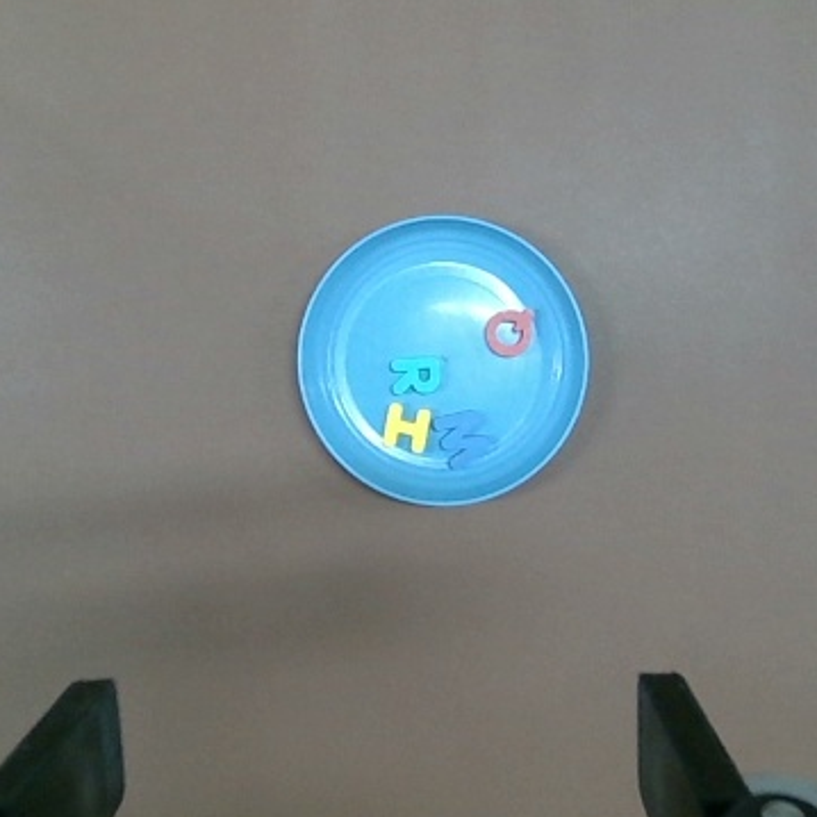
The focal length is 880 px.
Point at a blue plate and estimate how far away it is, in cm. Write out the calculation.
Position in the image: (442, 340)
Opposite edges: (299, 360), (588, 360)
Size in pixels = 588 - 299 = 289 px
Real size ≈ 19.7 cm
Depth = focal length * real size / size in pixels = 880 * 19.7 / 289 = 60.0 cm
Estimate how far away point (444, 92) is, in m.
0.616
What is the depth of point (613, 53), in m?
0.610
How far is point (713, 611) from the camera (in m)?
0.620
